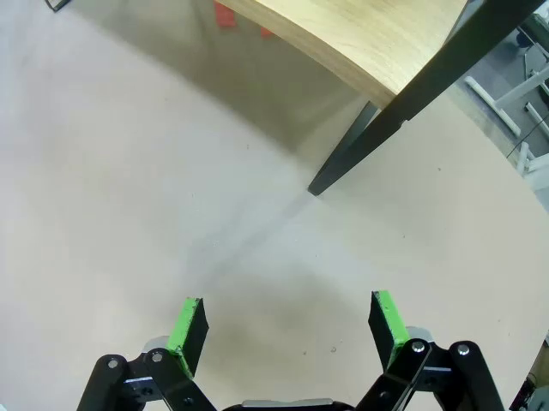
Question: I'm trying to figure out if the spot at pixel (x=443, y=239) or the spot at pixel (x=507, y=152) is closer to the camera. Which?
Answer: The nearer one is the spot at pixel (x=443, y=239).

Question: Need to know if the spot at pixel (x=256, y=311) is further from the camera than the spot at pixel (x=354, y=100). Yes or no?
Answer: No

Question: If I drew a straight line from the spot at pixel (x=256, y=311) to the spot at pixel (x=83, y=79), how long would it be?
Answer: The distance is about 29.2 centimeters.

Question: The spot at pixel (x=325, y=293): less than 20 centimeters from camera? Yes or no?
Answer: No

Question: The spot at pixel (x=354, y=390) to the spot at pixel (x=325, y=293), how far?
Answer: Best guess: 10.2 centimeters.

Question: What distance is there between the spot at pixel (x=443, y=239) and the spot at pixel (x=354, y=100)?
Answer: approx 16.8 centimeters

